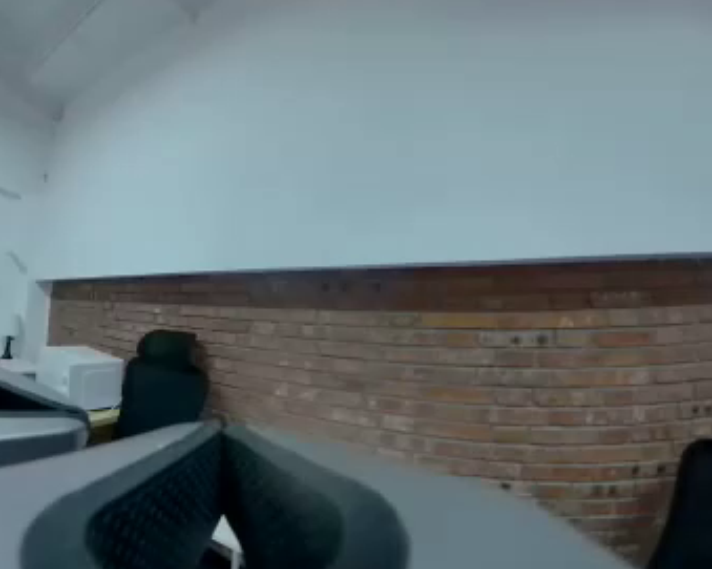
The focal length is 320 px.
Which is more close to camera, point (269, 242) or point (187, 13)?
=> point (269, 242)
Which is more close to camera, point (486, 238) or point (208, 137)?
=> point (486, 238)
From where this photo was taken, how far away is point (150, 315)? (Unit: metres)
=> 1.36
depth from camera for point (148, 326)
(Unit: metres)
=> 1.36
